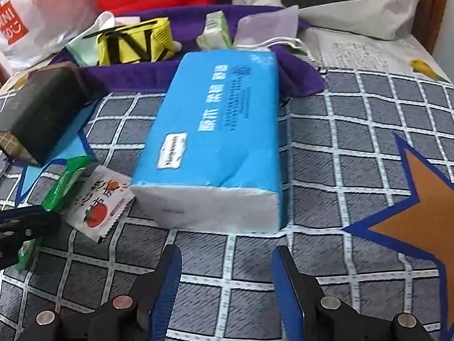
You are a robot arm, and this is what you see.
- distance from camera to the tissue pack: 0.145 m
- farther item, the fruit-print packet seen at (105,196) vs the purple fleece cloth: the purple fleece cloth
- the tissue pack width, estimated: 0.084 m
